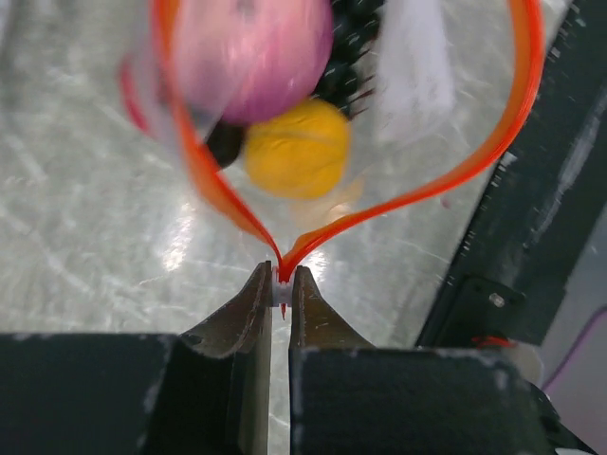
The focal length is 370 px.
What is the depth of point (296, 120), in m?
0.216
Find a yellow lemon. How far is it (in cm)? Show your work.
Position in the image: (296, 152)
Edges: (245, 149), (348, 149)
Size in the image = 348 − 245 = 103 px
Actual size ≈ 6.4 cm
Depth = focal length × actual size / size in the image = 370 × 6.4 / 103 = 23.0 cm
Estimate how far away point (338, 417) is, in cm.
3.4
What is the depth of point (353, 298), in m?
0.357
